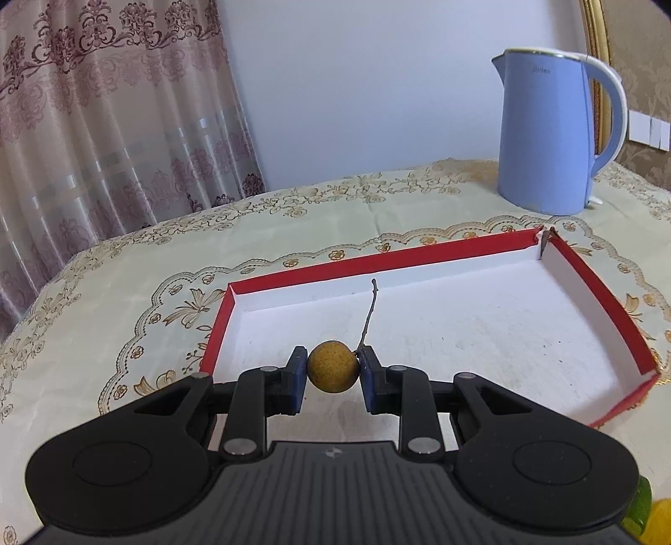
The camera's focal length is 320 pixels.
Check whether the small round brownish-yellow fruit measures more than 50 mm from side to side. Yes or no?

No

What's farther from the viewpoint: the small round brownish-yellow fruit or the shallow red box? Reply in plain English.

Looks like the shallow red box.

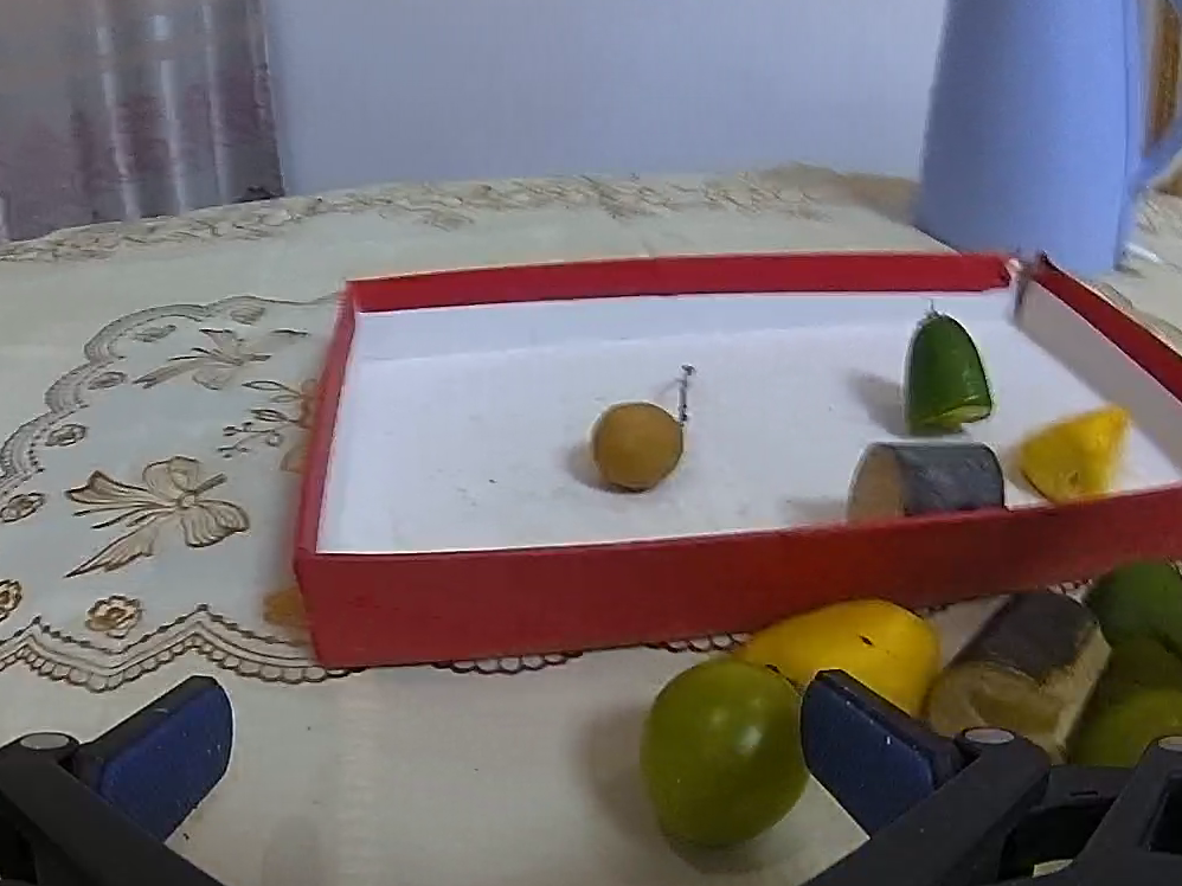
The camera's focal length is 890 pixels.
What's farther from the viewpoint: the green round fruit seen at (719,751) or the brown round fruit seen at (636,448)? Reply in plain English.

Looks like the brown round fruit.

